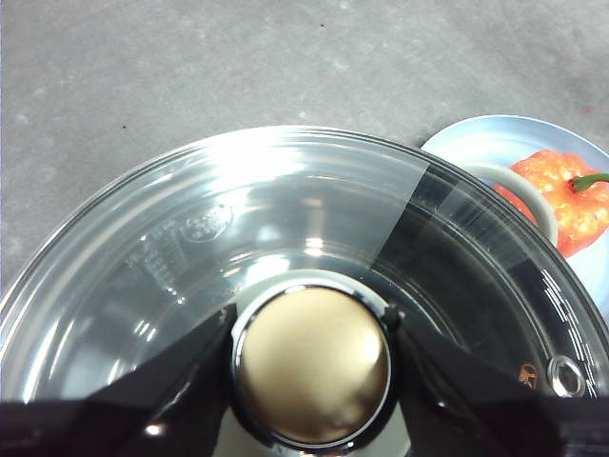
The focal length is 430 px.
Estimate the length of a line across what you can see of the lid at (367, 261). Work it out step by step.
Actual size ≈ 22.1 cm
Edge pixels: (29, 265), (562, 260)
Size in the image = √((562 − 29)² + (265 − 260)²) = 533 px
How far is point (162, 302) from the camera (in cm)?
21.5
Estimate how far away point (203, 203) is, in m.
0.211
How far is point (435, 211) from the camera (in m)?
0.207
